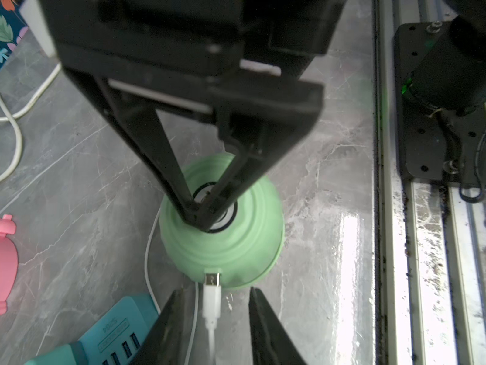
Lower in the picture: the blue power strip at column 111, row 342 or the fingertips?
the blue power strip at column 111, row 342
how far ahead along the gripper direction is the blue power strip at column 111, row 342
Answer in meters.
0.041 m
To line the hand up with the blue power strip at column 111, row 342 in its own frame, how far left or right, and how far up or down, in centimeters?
9.8 cm left, 11.6 cm down
